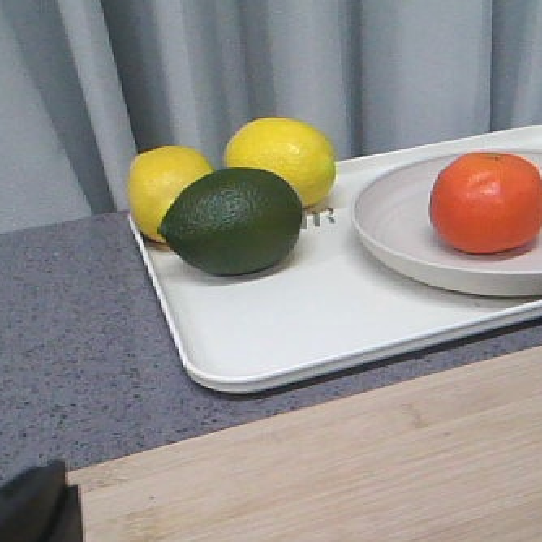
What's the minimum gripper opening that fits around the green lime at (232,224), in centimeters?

7.4

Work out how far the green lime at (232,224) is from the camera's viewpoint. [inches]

18.2

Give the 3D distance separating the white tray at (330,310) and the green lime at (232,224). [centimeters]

7.6

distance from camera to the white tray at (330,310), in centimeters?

45.8

